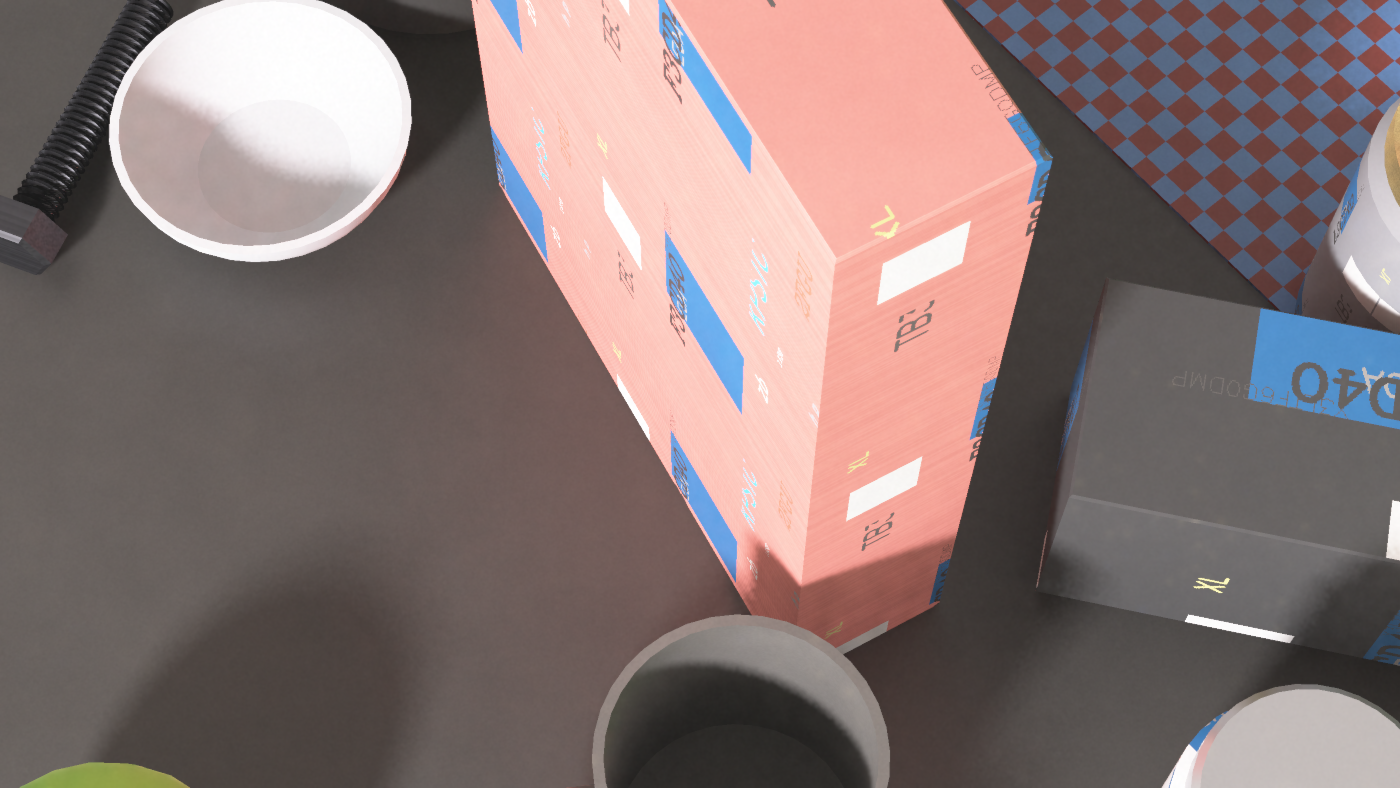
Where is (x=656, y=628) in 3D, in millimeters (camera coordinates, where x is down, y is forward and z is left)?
(72, 760, 13)

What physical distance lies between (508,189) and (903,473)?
0.738 ft

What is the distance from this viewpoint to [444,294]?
2.650 feet

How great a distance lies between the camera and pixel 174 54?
2.680 feet

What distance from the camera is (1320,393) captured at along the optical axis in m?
0.706

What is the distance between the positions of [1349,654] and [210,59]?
1.357 feet

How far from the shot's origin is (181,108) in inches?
32.42

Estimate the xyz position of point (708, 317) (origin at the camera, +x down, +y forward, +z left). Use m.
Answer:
(-0.019, 0.630, -0.002)

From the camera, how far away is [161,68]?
81.5 centimetres

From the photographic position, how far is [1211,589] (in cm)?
73.1

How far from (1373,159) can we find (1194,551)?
123mm

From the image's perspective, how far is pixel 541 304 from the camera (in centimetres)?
80.6

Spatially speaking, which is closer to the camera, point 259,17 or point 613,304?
point 613,304

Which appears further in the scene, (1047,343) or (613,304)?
(1047,343)

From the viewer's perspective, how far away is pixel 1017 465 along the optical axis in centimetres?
78.2

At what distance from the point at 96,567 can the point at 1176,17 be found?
0.403 metres

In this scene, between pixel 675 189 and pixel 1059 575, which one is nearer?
pixel 675 189
